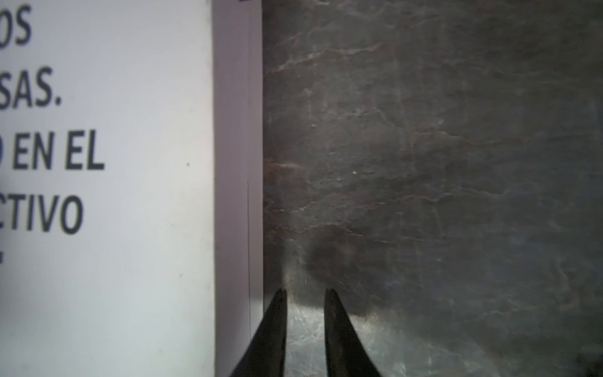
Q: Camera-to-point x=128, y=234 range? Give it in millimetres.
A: 80 mm.
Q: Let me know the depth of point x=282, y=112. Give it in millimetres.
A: 114 mm.
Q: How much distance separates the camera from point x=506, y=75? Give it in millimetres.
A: 96 mm.
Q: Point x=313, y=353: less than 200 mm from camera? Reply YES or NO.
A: YES.
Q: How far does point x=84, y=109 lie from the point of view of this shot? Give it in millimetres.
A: 83 mm.
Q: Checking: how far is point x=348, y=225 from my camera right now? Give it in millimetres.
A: 111 mm.
